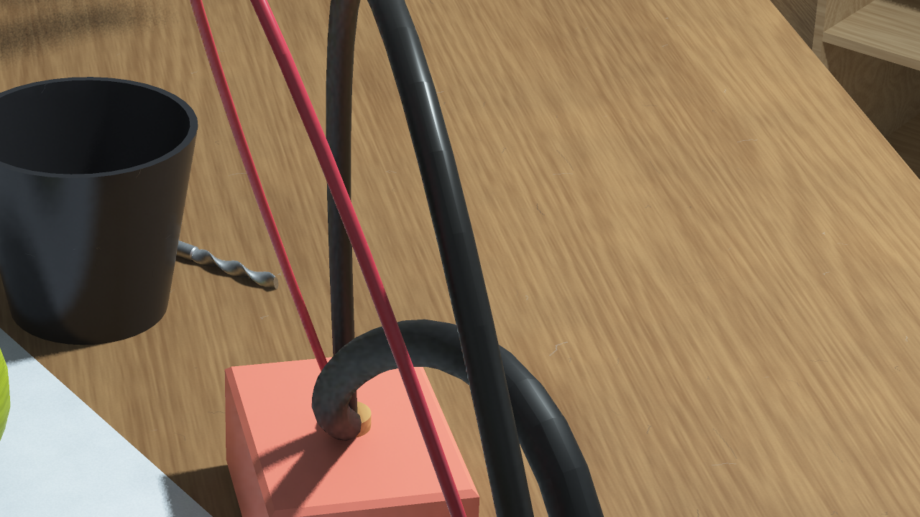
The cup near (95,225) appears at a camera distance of 88 centimetres.
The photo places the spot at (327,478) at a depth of 77 centimetres.
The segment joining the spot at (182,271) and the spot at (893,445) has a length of 29 centimetres.
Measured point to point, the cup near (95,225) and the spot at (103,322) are 5 centimetres apart.
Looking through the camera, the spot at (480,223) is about 101 centimetres away.
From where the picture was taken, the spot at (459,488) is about 77 centimetres away.
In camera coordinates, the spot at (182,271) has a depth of 97 centimetres.
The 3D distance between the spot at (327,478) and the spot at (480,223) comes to 26 centimetres.
